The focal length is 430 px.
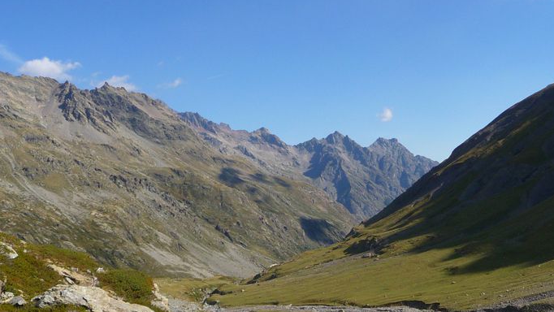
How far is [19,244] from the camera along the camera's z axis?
3943 cm

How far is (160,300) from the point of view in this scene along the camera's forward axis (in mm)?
47523

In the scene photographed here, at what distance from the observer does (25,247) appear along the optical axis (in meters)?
40.5

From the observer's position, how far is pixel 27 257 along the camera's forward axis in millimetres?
35127

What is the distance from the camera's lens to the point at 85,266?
43783mm

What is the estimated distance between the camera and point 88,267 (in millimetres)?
44326

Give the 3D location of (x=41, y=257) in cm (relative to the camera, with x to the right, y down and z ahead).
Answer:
(-2108, 921, 4026)

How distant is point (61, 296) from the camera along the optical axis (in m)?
26.1

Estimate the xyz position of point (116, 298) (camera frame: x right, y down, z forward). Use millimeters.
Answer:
(-11672, 10497, 32068)

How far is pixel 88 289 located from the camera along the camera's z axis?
2827 cm

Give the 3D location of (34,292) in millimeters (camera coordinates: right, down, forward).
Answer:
(-15168, 8671, 27959)

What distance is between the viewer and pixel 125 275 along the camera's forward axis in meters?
46.7
